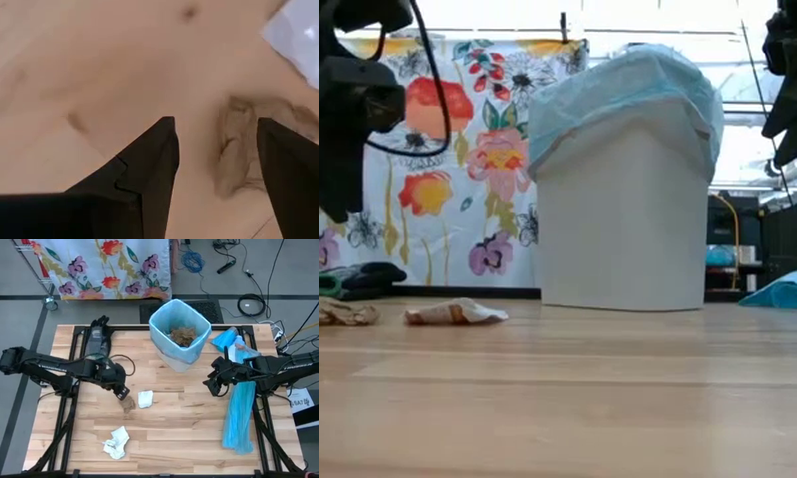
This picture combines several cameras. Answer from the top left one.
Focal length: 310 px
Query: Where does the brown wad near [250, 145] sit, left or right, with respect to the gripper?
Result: right
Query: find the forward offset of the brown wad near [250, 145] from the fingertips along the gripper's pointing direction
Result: about 67 millimetres
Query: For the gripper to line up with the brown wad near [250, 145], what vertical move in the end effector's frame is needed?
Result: down by 48 millimetres
